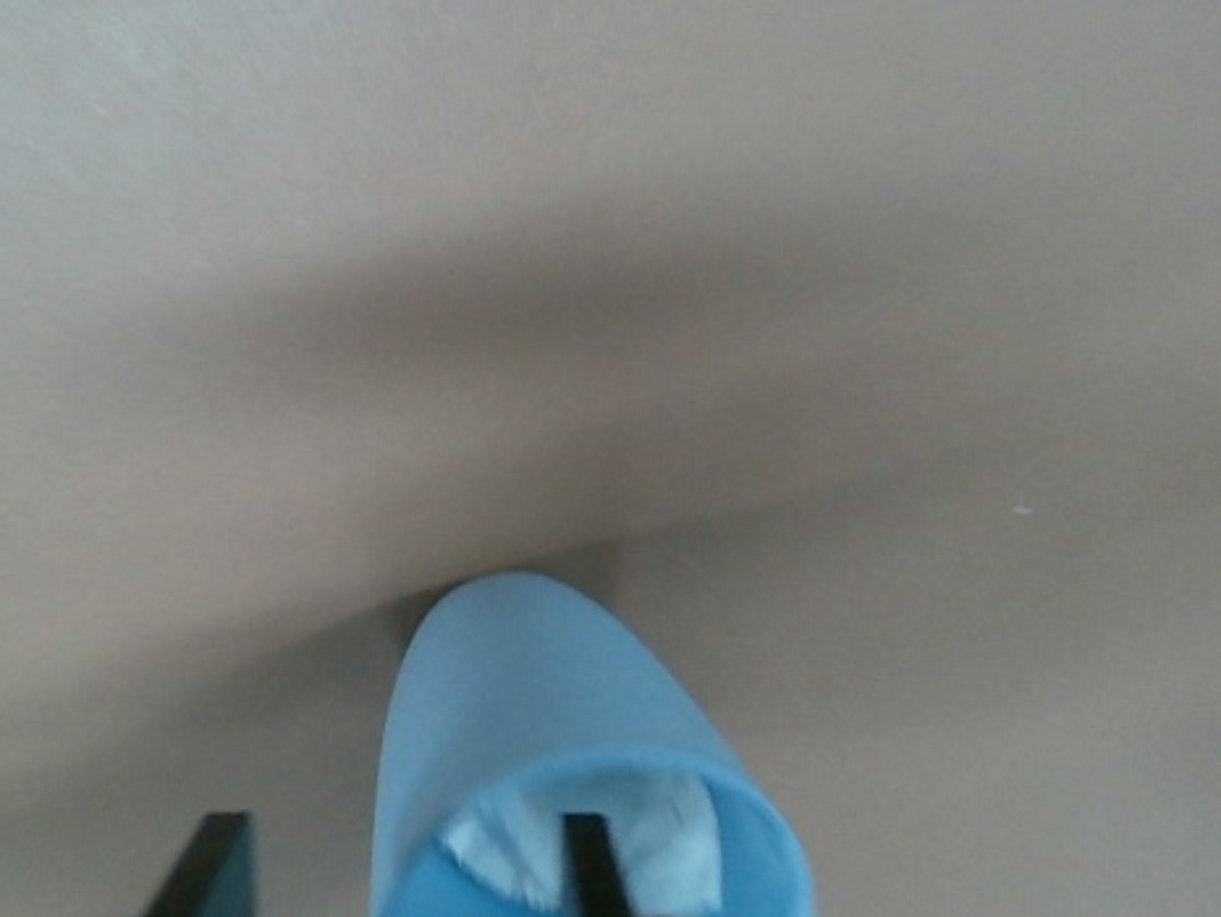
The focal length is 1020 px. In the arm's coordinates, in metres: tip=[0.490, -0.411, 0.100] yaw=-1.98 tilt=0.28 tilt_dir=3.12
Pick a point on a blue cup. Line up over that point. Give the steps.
Blue cup: pixel (525, 692)
Spot straight below the gripper: (401, 846)
Error right in the picture ≈ 0.025 m
Error up in the picture ≈ 0.012 m
Picture right, in the arm's axes = (cos(yaw), sin(yaw)) = (cos(-1.98), sin(-1.98)) = (-0.398, -0.917)
Picture up, in the arm's axes = (-sin(yaw), cos(yaw)) = (0.917, -0.398)
Move = error right × picture right + error up × picture up = 0.025 × (-0.398, -0.917) + 0.012 × (0.917, -0.398) = (0.001, -0.028) m
New position = tip + move = (0.490, -0.411) + (0.001, -0.028) = (0.491, -0.439) m
Length of the move = √(0.001² + (-0.028)²) = 0.028 m
Lined up already (within 0.02 m)? 0.028 ≥ 0.02, so no
